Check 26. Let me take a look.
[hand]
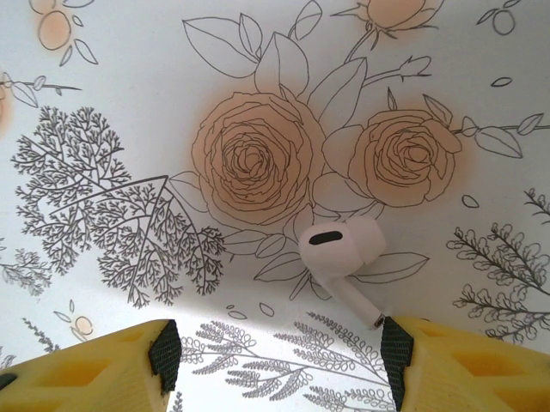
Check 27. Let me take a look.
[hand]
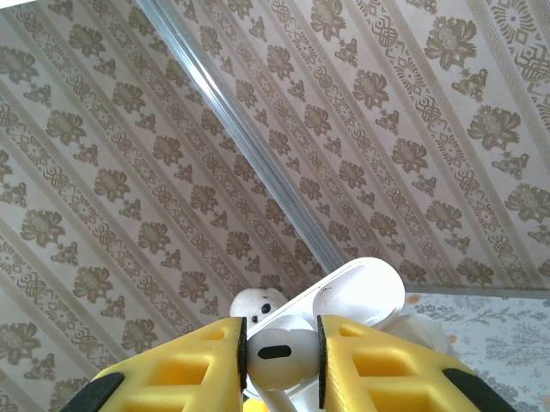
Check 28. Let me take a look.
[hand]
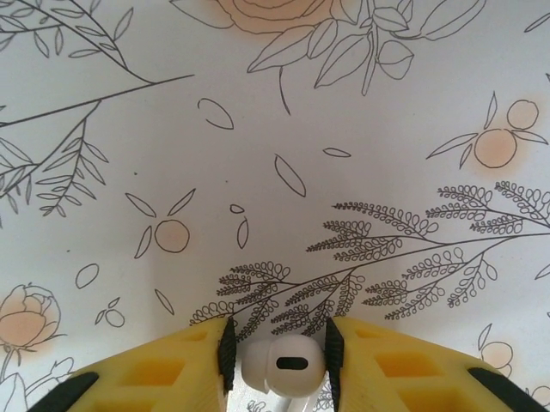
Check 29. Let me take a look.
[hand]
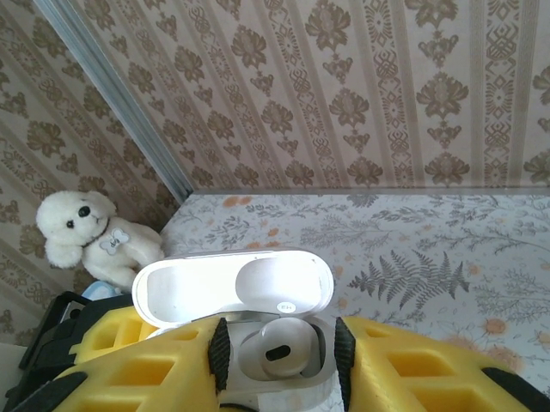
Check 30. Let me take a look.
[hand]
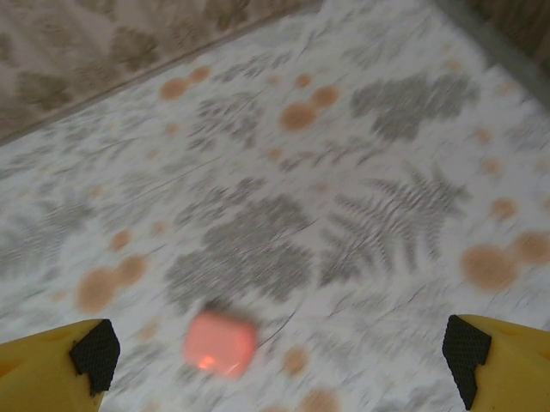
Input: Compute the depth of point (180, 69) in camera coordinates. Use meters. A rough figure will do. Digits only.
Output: 0.46
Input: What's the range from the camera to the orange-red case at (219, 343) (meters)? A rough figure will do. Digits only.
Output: 0.27
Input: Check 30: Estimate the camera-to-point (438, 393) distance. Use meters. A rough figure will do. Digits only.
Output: 0.24
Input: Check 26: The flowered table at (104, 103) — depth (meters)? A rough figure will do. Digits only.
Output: 0.11
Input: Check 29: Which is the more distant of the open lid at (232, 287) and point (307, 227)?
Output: point (307, 227)
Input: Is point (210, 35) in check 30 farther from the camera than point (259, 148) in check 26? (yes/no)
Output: Yes
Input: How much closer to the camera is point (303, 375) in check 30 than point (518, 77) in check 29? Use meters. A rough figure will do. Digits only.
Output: 0.16
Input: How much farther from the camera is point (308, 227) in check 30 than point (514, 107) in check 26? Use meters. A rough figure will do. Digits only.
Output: 0.24
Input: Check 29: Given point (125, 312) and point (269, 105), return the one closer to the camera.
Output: point (125, 312)
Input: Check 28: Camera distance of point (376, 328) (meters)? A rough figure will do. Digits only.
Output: 0.08
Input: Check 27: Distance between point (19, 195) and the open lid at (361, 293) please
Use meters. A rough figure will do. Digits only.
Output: 0.68
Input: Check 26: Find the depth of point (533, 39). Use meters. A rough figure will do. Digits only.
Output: 0.08
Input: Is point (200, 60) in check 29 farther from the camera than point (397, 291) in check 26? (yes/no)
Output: Yes
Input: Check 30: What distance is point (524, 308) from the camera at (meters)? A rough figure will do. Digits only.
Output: 0.26
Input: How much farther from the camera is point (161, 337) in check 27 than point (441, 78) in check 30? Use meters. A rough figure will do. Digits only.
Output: 0.31
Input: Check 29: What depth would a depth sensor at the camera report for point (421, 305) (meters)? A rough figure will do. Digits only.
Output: 0.43
